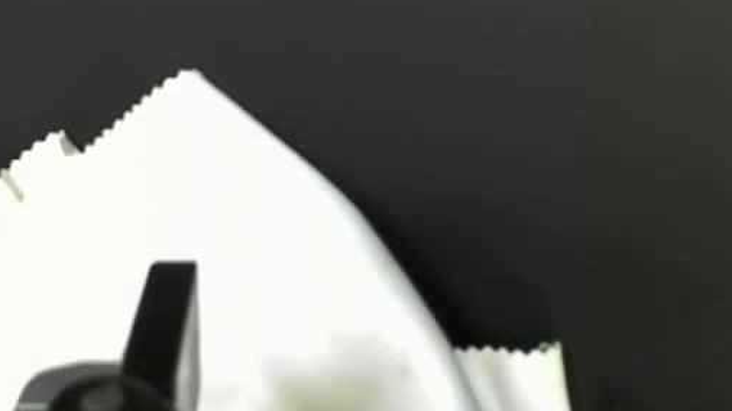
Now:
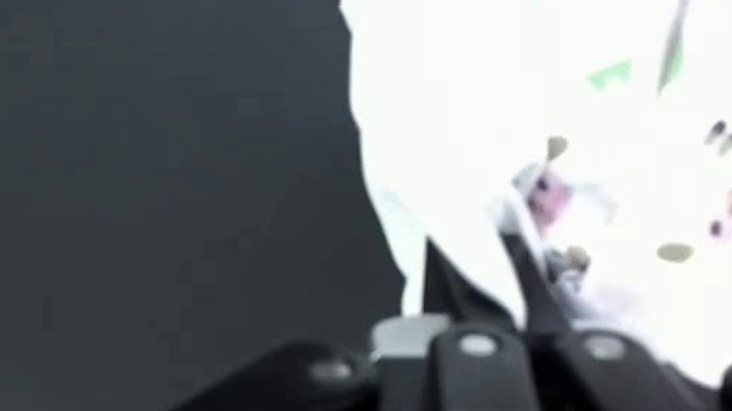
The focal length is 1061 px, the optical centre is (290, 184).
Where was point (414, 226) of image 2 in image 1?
moved
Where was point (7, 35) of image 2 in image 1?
out of view
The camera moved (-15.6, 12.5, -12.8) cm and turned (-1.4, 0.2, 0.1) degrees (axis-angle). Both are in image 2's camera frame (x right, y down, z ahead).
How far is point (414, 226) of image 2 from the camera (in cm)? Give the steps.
In image 1: it moved, so can't triangulate
Estimated depth ≈ 18.0 cm
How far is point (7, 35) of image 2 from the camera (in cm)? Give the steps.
In image 1: out of view, so can't triangulate
Estimated depth ≈ 42.5 cm
